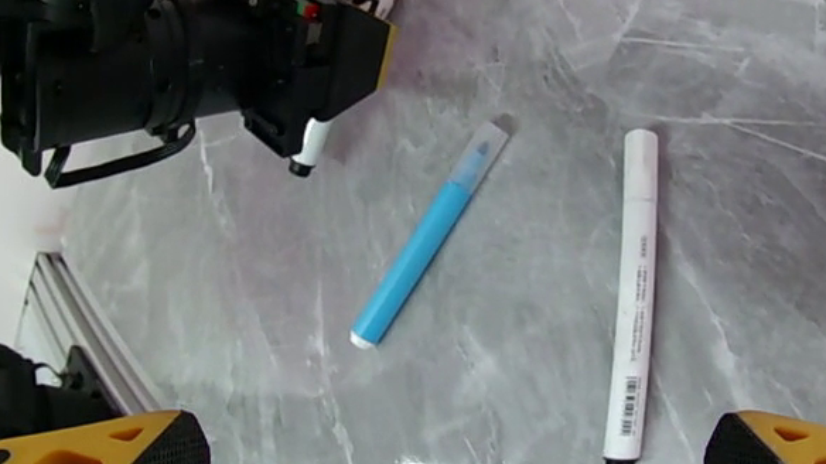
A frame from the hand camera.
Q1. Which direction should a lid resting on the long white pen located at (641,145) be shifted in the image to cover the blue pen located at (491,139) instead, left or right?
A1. left

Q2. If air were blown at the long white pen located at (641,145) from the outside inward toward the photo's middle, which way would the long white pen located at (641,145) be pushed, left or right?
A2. left

